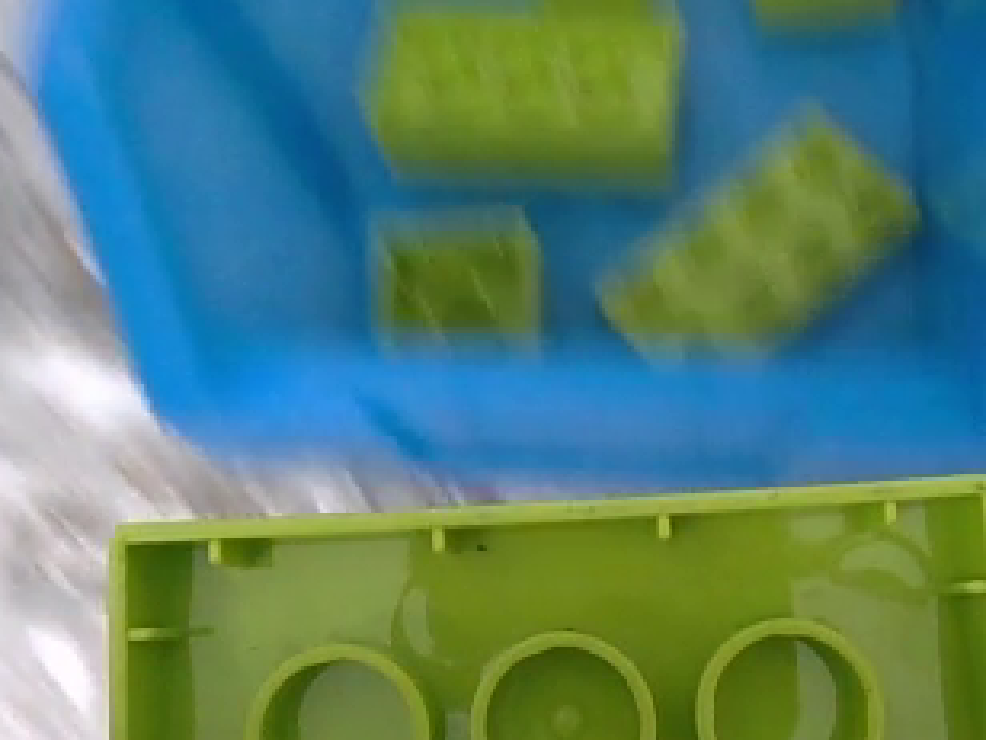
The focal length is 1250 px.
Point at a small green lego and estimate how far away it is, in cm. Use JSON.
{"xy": [782, 238], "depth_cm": 26.0}
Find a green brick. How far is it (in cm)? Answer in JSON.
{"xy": [462, 273], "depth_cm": 25.6}
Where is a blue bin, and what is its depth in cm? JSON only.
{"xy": [206, 33], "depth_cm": 21.8}
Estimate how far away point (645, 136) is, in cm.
26.1
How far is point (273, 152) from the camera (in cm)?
25.0
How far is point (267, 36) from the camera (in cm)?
24.3
